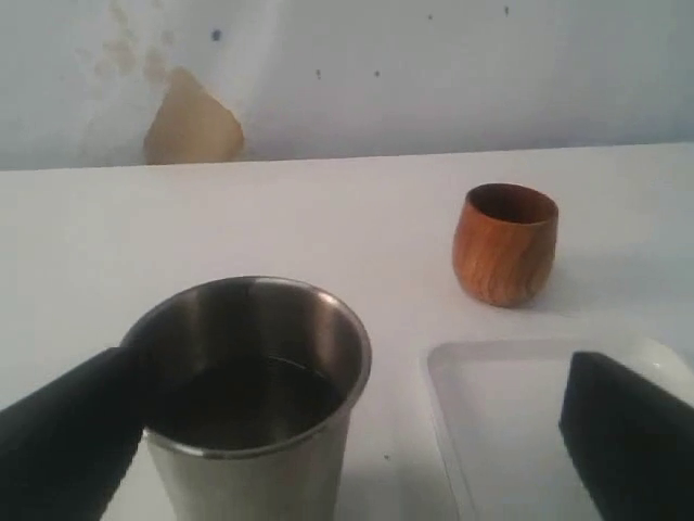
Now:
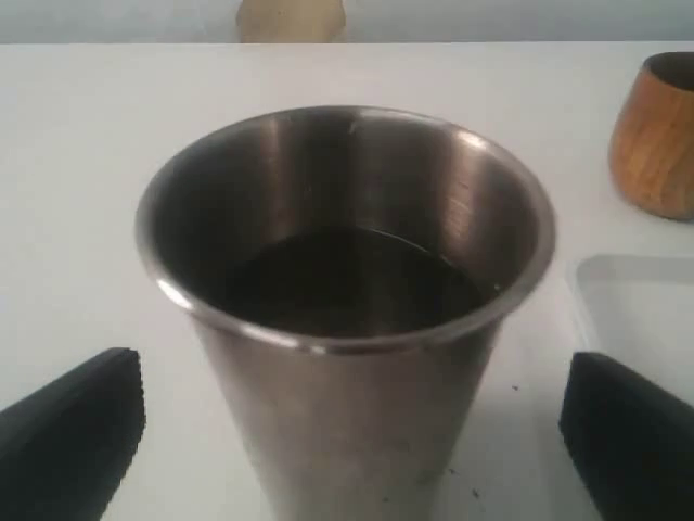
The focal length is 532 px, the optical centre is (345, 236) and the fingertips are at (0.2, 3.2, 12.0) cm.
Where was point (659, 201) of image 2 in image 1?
[487, 295]
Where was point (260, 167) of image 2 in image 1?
[188, 325]
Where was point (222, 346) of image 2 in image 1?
[165, 459]
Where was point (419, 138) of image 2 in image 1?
[294, 297]
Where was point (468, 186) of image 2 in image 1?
[327, 328]
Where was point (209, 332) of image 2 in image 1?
[157, 449]
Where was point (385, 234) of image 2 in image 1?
[276, 359]
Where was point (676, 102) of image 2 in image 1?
[488, 227]
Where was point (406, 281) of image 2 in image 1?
[295, 393]
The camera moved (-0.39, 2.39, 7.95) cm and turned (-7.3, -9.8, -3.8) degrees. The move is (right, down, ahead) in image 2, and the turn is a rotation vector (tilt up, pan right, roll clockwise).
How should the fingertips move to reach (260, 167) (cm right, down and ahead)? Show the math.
Same point in image 1: (188, 325)
Lens distortion: small
Without the rotation = (188, 325) rotated by (7.3, 9.8, 3.8) degrees = (281, 247)
Shift in y = 247 − 167 = 80 px
Pixels from centre = 247 − 236 = 11 px
Depth = (focal length × move down − pixels from centre × move ahead) / shift = (532 × 2.39 − 11 × 7.95) / 80 = (1271.48 − 87.45) / 80 = 1184.03 / 80 = 14.8 cm
Right of the camera = (x − centre x) × depth / focal length = (260 − 345) × 14.8 / 532 = -2.4 cm
Down from the camera = (y − centre y) × depth / focal length = (167 − 236) × 14.8 / 532 = -1.9 cm
Offset = (right, down, depth) − fingertips = (-2.4, -1.9, 14.8) − (0.2, 3.2, 12.0) = (-2.6, -5.1, 2.8) cm
Between the fingers? no
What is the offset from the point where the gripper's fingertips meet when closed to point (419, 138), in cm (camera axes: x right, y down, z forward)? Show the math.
Same point in image 1: (294, 297)
Lens distortion: small
Without the rotation = (294, 297) rotated by (7.3, 9.8, 3.8) degrees = (384, 228)
Shift in y = 228 − 138 = 90 px
Pixels from centre = 228 − 236 = -8 px
Depth = (focal length × move down − pixels from centre × move ahead) / shift = (532 × 2.39 − (-8) × 7.95) / 90 = (1271.48 − (-63.6)) / 90 = 1335.08 / 90 = 14.8 cm
Right of the camera = (x − centre x) × depth / focal length = (419 − 345) × 14.8 / 532 = 2.1 cm
Down from the camera = (y − centre y) × depth / focal length = (138 − 236) × 14.8 / 532 = -2.7 cm
Offset = (right, down, depth) − fingertips = (2.1, -2.7, 14.8) − (0.2, 3.2, 12.0) = (1.9, -5.9, 2.8) cm
Between the fingers? no
